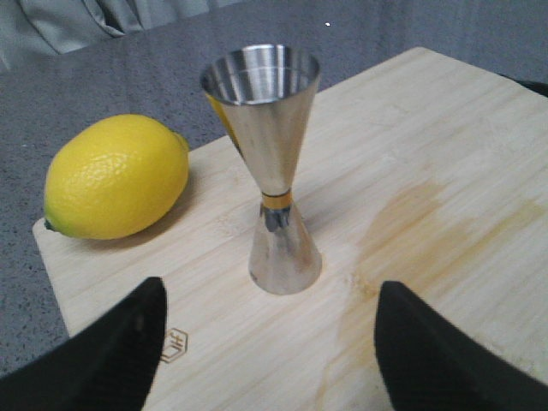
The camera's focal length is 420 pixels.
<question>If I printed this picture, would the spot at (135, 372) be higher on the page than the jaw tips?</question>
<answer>No</answer>
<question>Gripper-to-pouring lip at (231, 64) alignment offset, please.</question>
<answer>Left by 16 mm and up by 59 mm</answer>
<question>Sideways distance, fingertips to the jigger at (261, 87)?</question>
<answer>Left by 4 mm</answer>
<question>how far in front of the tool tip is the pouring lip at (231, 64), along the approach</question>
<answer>81 mm</answer>
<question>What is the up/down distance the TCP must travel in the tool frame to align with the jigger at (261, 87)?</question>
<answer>Up by 49 mm</answer>
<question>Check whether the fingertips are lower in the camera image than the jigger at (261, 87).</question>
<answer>Yes</answer>
